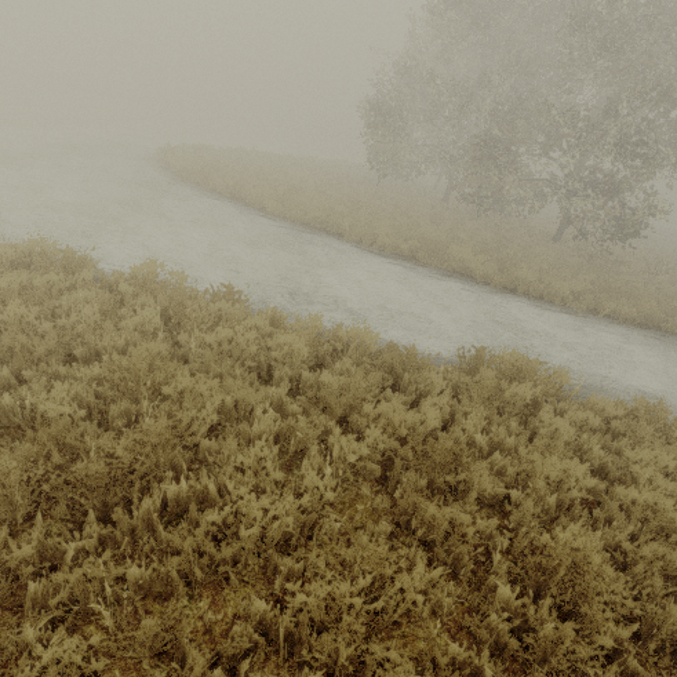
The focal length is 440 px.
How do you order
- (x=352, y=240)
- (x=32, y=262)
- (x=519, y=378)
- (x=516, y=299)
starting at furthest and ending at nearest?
(x=352, y=240), (x=516, y=299), (x=32, y=262), (x=519, y=378)

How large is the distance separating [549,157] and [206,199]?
14.8 meters

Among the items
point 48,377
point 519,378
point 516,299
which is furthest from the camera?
point 516,299

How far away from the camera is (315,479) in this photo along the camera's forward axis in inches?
156

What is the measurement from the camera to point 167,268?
9.64m

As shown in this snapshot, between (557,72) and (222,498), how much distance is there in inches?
927

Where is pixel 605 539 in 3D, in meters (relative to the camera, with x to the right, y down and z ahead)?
(2.61, 1.97, 4.15)

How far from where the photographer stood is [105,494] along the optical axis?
3584 millimetres

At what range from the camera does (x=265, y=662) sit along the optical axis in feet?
9.54

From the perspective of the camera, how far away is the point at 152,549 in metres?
3.51

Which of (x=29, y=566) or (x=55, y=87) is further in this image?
(x=55, y=87)

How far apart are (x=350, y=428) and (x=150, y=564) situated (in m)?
2.59

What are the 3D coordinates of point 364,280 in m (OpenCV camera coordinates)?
(0.70, -1.50, 11.85)

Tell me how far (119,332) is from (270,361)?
199 centimetres

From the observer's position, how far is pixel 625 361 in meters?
10.0

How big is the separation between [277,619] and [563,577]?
2.32 meters

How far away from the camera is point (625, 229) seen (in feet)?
54.9

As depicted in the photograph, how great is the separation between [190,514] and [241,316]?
387 cm

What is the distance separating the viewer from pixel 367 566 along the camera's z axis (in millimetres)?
3126

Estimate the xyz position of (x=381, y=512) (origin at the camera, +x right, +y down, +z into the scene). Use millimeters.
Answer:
(434, 1767, 4356)

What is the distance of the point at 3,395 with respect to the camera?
4.24m

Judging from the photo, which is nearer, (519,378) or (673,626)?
(673,626)

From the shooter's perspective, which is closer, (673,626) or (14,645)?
(14,645)
